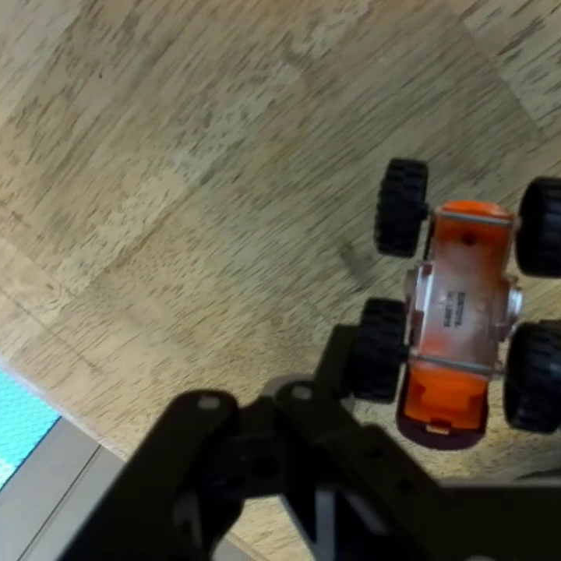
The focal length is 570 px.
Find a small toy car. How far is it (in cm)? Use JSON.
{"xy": [458, 310], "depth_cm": 14.9}
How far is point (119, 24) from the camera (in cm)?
19.4
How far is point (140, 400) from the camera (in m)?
0.297
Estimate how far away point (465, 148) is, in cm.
19.4
